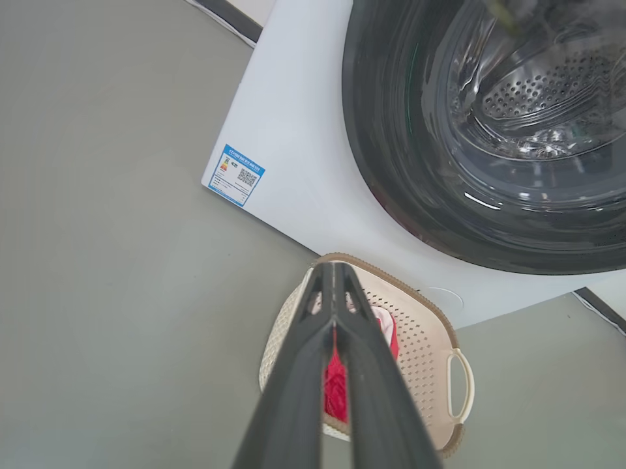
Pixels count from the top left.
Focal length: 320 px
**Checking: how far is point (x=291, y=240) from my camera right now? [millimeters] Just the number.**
644

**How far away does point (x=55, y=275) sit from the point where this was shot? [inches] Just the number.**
17.2

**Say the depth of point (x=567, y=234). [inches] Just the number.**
15.8

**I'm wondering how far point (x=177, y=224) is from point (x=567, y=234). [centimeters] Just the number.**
59.0

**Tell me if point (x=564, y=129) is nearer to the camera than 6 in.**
Nope

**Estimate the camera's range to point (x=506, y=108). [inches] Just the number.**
14.6

